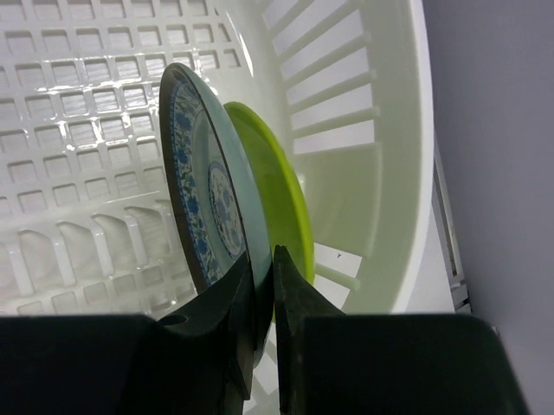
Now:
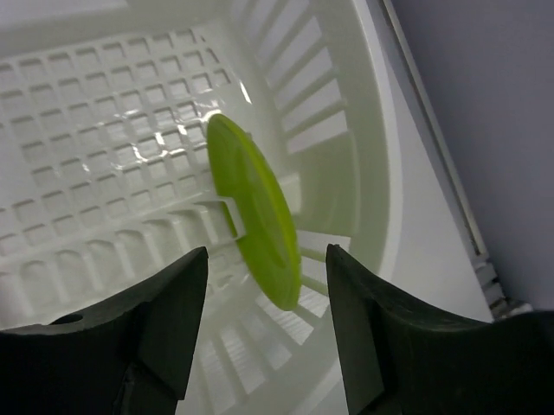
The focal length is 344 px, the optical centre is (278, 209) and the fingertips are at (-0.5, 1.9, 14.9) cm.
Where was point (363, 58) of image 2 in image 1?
[410, 67]
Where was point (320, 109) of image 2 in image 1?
[344, 113]
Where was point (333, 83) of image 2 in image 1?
[366, 88]
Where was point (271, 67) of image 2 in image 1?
[290, 57]
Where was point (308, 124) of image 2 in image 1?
[325, 126]
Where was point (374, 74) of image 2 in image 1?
[419, 87]
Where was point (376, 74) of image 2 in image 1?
[422, 87]
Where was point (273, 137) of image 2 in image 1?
[280, 134]
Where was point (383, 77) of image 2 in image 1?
[427, 92]
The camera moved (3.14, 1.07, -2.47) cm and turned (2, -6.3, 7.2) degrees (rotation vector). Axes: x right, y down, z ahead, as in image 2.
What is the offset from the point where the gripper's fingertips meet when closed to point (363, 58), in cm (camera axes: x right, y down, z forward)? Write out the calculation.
Match in image 1: (410, 67)
Lens distortion: small
With the camera's turn undone = (410, 67) rotated by (-2, 6.3, -7.2) degrees = (434, 56)
Parallax in x = 434 − 363 = 71 px
Pixels from centre = 434 − 278 = 156 px
Depth = (focal length × move right − pixels from centre × move ahead) / parallax = (344 × 3.14 − 156 × (-2.47)) / 71 = (1080.16 − (-385.32)) / 71 = 1465.48 / 71 = 20.6 cm
Right of the camera ≈ 5.2 cm
Down from the camera ≈ -9.2 cm
From the fingertips = (right, down, depth) − fingertips = (5.2, -9.2, 20.6) − (-0.5, 1.9, 14.9) = (5.7, -11.1, 5.7) cm
Between the fingers? no
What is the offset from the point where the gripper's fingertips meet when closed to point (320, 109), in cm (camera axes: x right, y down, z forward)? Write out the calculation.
Match in image 1: (344, 113)
Lens distortion: small
With the camera's turn undone = (344, 113) rotated by (-2, 6.3, -7.2) degrees = (371, 114)
Parallax in x = 371 − 320 = 51 px
Pixels from centre = 371 − 278 = 93 px
Depth = (focal length × move right − pixels from centre × move ahead) / parallax = (344 × 3.14 − 93 × (-2.47)) / 51 = (1080.16 − (-229.71)) / 51 = 1309.87 / 51 = 25.7 cm
Right of the camera = (x − centre x) × depth / focal length = (320 − 278) × 25.7 / 344 = 3.1 cm
Down from the camera = (y − centre y) × depth / focal length = (109 − 209) × 25.7 / 344 = -7.5 cm
From the fingertips = (right, down, depth) − fingertips = (3.1, -7.5, 25.7) − (-0.5, 1.9, 14.9) = (3.6, -9.4, 10.8) cm
Between the fingers? no
